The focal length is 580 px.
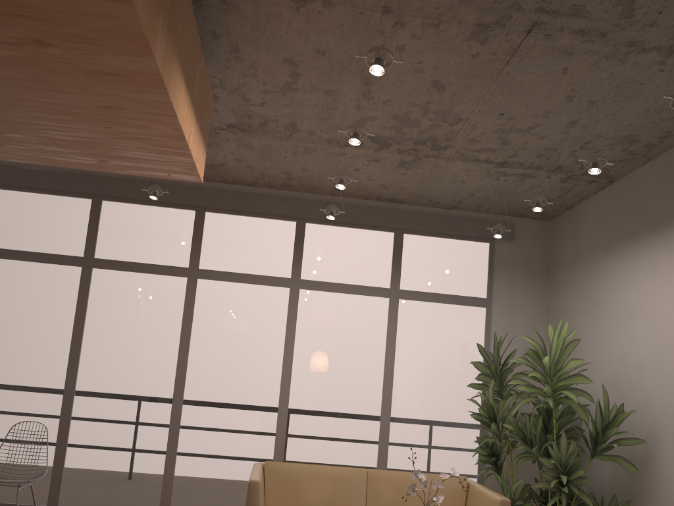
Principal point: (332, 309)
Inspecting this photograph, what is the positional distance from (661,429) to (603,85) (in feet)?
7.81

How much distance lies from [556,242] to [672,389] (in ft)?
7.71

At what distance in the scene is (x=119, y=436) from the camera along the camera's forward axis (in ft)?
18.1

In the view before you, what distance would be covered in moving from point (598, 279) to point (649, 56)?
2.30 meters

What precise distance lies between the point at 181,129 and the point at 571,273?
13.7 feet

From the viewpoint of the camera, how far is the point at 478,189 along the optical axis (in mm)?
5469

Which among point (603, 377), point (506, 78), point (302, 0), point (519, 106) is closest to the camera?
point (302, 0)

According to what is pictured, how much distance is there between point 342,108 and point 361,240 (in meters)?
2.01

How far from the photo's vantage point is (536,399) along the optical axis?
174 inches

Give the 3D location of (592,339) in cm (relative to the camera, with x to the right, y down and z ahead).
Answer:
(229, 27, 513)

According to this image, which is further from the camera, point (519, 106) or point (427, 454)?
point (427, 454)

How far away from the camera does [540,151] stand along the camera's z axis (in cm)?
453

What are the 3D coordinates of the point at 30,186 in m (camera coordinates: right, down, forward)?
(-2.97, -1.20, 5.71)

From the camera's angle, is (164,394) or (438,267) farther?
(438,267)

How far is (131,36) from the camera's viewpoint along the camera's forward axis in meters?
2.09

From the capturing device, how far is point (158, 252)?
578 cm

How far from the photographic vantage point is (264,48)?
3.46 meters

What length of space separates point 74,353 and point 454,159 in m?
3.94

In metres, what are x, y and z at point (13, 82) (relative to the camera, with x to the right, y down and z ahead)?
(-1.38, -0.98, 2.51)

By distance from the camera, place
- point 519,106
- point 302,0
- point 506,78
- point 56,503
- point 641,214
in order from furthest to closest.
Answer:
point 56,503 → point 641,214 → point 519,106 → point 506,78 → point 302,0

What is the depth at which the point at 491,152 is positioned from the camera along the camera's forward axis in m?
4.64

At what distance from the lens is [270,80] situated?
12.6ft

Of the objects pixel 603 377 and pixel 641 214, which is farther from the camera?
pixel 603 377
